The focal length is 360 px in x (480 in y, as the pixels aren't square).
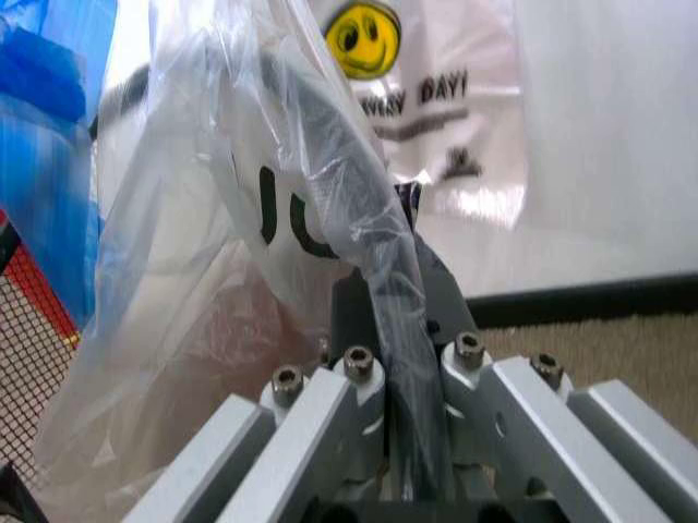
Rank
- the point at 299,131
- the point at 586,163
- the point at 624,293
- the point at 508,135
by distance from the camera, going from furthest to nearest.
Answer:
1. the point at 624,293
2. the point at 586,163
3. the point at 508,135
4. the point at 299,131

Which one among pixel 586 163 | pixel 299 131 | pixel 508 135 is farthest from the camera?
pixel 586 163

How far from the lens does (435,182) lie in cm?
41.0

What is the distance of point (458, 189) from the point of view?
0.397 metres

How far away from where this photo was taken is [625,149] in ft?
1.226

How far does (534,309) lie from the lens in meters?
0.498

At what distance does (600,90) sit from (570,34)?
5.5 cm

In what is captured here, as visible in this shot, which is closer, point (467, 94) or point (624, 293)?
point (467, 94)

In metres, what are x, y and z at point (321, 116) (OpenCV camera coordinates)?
(-0.007, -0.030, 0.097)

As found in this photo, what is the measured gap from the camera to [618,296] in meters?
0.454

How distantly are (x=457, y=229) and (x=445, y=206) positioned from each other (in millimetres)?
66

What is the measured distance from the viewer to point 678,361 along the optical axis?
16.47 inches

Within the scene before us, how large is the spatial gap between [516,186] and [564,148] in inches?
3.71

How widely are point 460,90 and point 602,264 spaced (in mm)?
268

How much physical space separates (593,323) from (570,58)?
0.907 ft

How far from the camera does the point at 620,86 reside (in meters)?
0.347

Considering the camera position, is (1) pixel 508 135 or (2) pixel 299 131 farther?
(1) pixel 508 135

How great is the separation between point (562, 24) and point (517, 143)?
98 mm

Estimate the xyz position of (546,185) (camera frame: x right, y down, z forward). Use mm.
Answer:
(235, -68, 412)

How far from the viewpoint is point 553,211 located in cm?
42.6

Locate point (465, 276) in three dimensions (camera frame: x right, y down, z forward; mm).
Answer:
(171, 14, 511)

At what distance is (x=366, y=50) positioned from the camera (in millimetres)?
381
